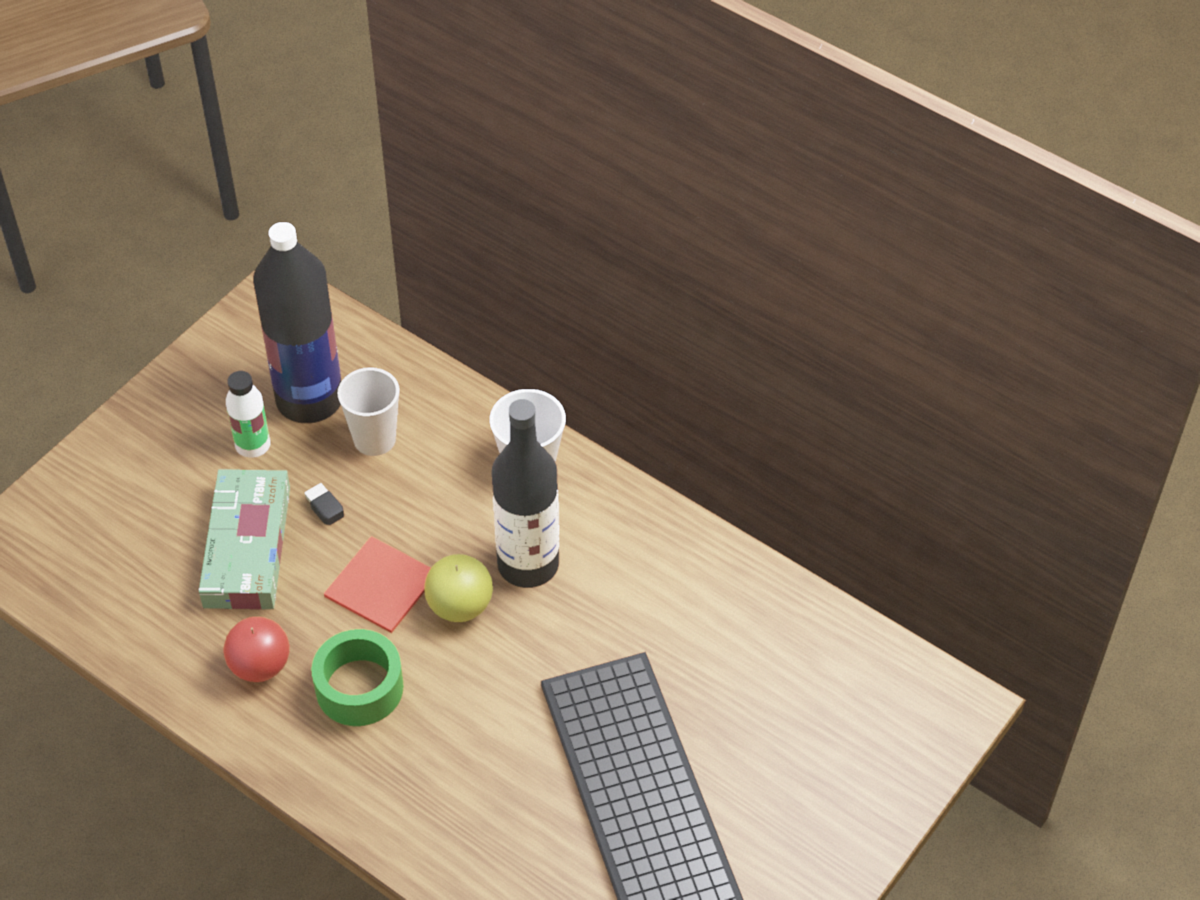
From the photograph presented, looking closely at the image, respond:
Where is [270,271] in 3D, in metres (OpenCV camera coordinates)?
(-0.391, -0.212, 2.611)

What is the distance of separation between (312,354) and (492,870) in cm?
68.6

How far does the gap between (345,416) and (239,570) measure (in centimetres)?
24.1

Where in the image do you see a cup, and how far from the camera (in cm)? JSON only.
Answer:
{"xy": [370, 409], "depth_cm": 278.5}

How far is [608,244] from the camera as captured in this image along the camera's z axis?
291.2cm

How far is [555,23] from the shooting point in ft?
8.758

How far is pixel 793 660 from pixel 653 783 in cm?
24.2

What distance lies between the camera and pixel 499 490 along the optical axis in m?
2.519

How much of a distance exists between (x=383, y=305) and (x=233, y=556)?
4.073 feet

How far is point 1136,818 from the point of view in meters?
3.223

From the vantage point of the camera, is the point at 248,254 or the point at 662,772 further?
the point at 248,254

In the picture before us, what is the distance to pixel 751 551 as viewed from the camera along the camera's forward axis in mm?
2690

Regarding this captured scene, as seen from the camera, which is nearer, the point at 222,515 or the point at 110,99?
the point at 222,515

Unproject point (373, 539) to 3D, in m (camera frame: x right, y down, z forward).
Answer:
(-0.277, 0.110, 2.690)

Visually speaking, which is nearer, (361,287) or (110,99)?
(361,287)

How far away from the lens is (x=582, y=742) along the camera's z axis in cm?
250.9

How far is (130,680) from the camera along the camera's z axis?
2.577m

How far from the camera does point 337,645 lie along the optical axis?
255.2 centimetres
